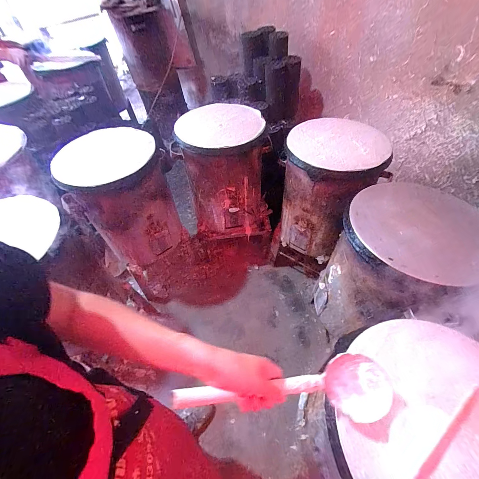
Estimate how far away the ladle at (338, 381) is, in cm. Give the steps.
Endpoints: (171, 392), (391, 409)
Physical size ~ 31.5 cm
Size in pixels = sqrt((391 - 171)**2 + (409 - 392)**2) = 221 px
Focal length ~ 250 px
Depth = focal length * physical size / size in pixels = 250 * 31.5 / 221 = 35.6 cm
